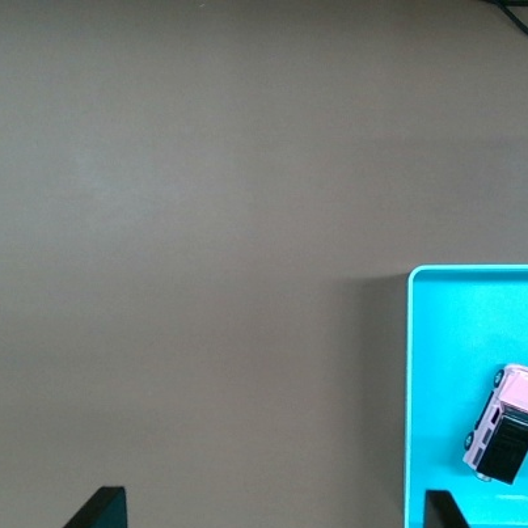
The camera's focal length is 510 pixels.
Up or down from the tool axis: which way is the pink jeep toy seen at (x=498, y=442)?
down

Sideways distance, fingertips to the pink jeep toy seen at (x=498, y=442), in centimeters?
right by 20.8 cm

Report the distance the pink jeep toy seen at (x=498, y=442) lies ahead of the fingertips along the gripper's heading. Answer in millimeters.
354 mm

